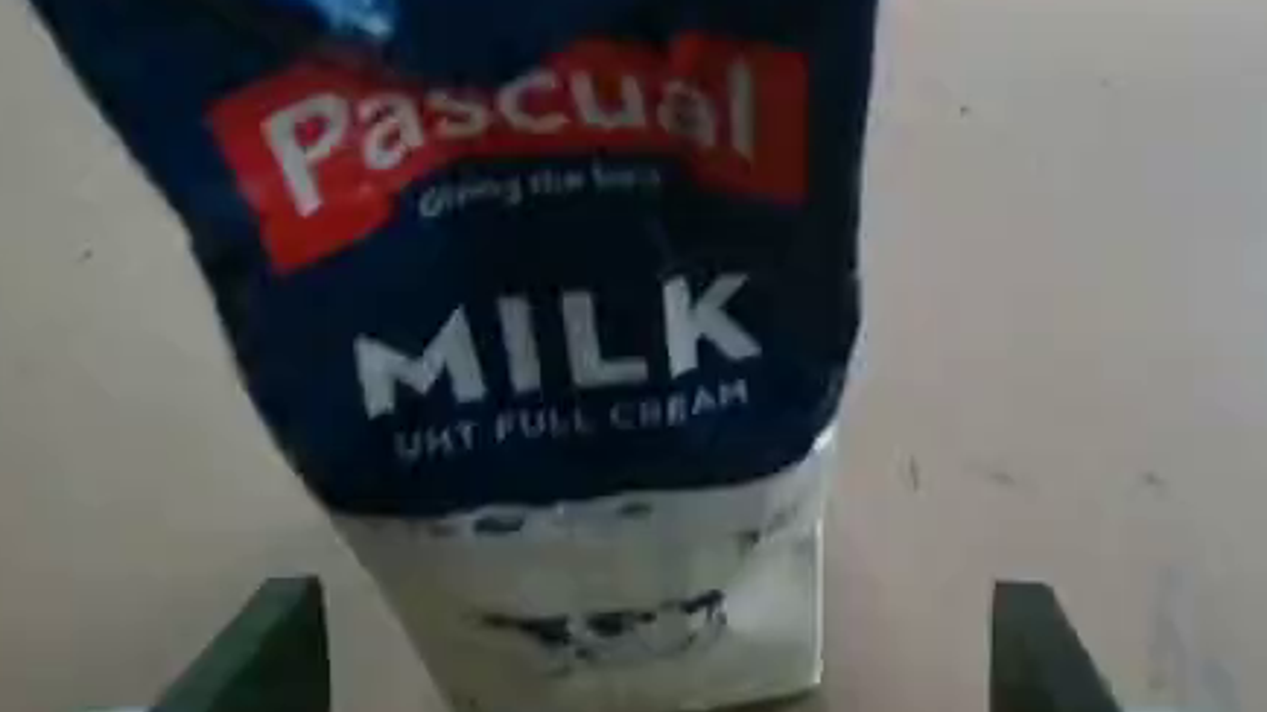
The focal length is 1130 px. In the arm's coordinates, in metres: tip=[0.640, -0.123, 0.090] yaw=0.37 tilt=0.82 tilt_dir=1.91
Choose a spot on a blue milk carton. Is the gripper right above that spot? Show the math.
Blue milk carton: at (521, 164)
Spot straight below the gripper: (668, 593)
Error right in the picture ≈ -0.014 m
Error up in the picture ≈ 0.015 m
Picture right, in the arm's axes = (cos(yaw), sin(yaw)) = (cos(0.37), sin(0.37)) = (0.932, 0.362)
Picture up, in the arm's axes = (-sin(yaw), cos(yaw)) = (-0.362, 0.932)
Move = error right × picture right + error up × picture up = -0.014 × (0.932, 0.362) + 0.015 × (-0.362, 0.932) = (-0.018, 0.009) m
Target = tip + move = (0.640, -0.123) + (-0.018, 0.009) = (0.622, -0.114) m
Distance to move = √((-0.018)² + 0.009²) = 0.02012 m
Lined up (within 0.02 m)? 0.02012 ≥ 0.02, so no
